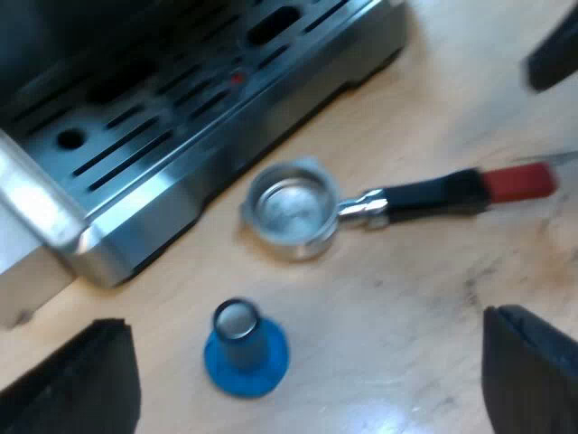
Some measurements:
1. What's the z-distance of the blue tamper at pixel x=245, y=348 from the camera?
Approximately 0.276m.
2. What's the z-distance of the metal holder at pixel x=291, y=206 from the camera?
Approximately 0.364m.
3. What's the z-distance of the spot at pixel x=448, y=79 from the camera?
Approximately 0.451m.
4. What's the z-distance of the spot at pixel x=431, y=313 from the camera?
Approximately 0.349m.
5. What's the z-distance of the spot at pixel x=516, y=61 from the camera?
Approximately 0.461m.
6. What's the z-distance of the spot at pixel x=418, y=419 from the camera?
Approximately 0.318m.
